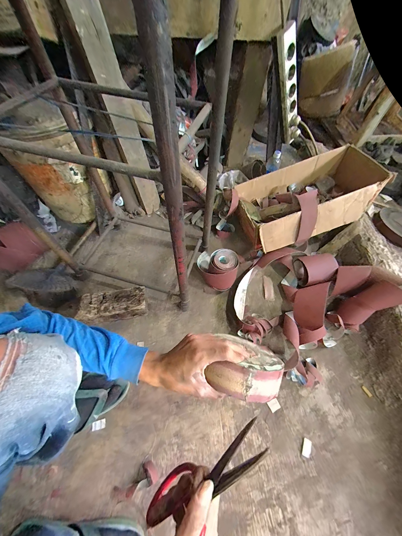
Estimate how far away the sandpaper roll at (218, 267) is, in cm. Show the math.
Edges: (196, 263), (240, 263)
Real size: about 14.8 cm
Size in the image = 240 - 196 = 44 px
Focal length: about 200 px
Distance = focal length * real size / size in the image = 200 * 14.8 / 44 = 67.3 cm
